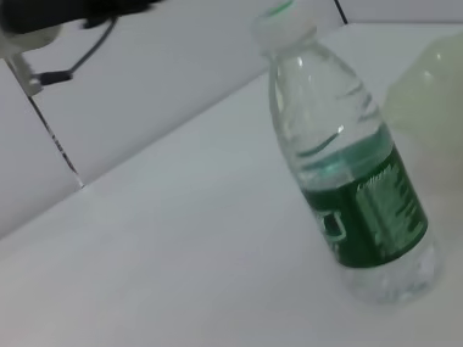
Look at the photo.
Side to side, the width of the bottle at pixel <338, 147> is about 5.8 centimetres.
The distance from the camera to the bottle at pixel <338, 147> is 40.0 centimetres.
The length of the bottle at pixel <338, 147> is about 18.0 centimetres.
